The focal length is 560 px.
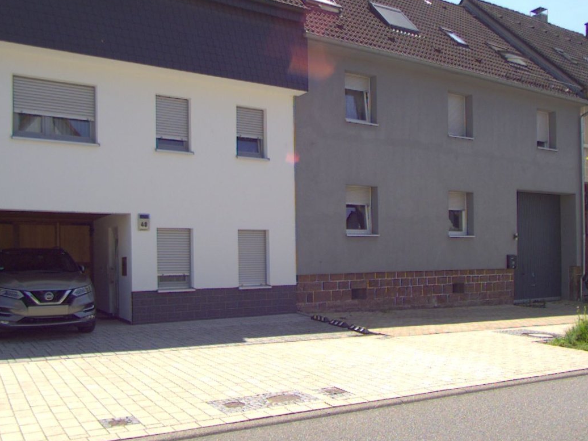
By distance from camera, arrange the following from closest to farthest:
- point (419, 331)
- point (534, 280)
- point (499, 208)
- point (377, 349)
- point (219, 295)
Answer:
point (377, 349), point (419, 331), point (219, 295), point (499, 208), point (534, 280)

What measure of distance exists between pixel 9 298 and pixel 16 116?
3.75 meters

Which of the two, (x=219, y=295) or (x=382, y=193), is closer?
(x=219, y=295)

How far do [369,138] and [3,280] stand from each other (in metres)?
9.38

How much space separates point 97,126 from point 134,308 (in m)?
3.63

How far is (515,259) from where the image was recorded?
19.1 m

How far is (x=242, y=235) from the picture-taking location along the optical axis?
13.0 meters

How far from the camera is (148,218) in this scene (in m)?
11.7

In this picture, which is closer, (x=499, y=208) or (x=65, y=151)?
(x=65, y=151)

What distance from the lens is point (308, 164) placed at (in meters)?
13.9

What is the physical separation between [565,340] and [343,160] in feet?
22.2

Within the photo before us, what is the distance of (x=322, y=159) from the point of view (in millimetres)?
14138

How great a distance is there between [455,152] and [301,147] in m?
5.49

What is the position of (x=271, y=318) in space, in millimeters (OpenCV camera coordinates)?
(-488, 2034, 11907)

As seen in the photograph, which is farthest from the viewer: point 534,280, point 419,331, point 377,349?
point 534,280

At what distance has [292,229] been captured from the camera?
1360 centimetres

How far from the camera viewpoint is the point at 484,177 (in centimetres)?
1752

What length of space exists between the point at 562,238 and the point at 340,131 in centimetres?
1042

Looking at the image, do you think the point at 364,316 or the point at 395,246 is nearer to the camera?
the point at 364,316

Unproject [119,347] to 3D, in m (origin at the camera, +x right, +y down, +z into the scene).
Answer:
(-2.71, 1.89, 8.48)

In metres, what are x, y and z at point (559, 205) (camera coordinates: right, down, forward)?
(9.42, -0.49, 20.32)

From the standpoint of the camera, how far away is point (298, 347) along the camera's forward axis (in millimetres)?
8788

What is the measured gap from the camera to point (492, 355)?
27.7 feet
